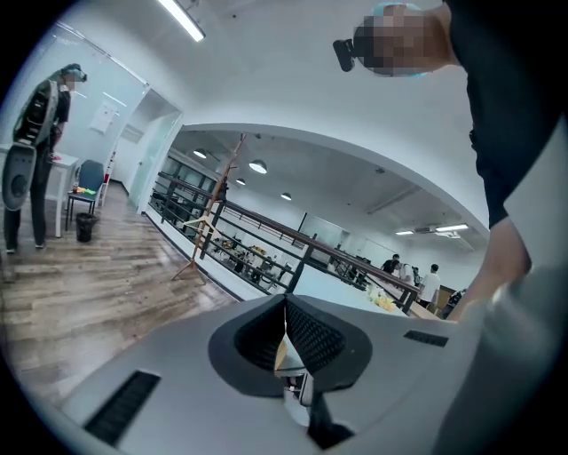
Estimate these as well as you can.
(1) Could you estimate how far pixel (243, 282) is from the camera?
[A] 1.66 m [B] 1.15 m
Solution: A
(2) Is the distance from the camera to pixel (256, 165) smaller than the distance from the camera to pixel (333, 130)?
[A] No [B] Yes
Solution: A
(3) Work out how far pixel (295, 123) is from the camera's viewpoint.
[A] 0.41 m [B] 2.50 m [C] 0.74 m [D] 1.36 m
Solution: D
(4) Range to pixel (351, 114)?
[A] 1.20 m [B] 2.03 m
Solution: A
